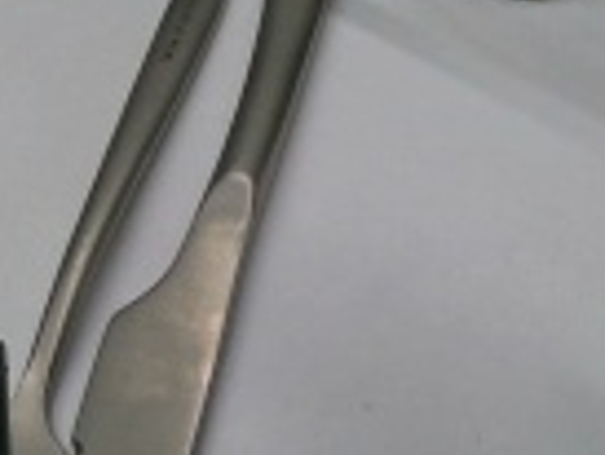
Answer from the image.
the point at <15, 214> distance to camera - 19.0 cm
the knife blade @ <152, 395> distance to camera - 15.7 cm
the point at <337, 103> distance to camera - 20.8 cm
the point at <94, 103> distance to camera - 21.4 cm
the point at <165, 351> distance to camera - 16.3 cm
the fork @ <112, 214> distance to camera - 18.7 cm
